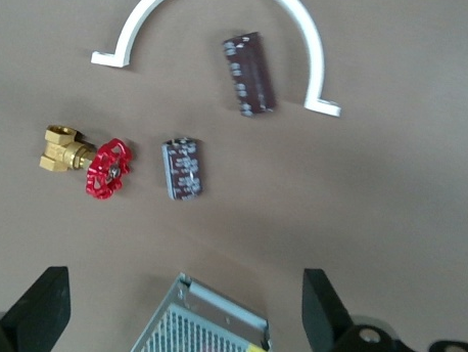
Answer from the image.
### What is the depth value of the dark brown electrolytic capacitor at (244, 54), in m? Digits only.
0.300

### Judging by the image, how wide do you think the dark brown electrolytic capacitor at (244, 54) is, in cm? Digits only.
2.7

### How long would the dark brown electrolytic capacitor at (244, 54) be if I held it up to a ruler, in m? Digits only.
0.060

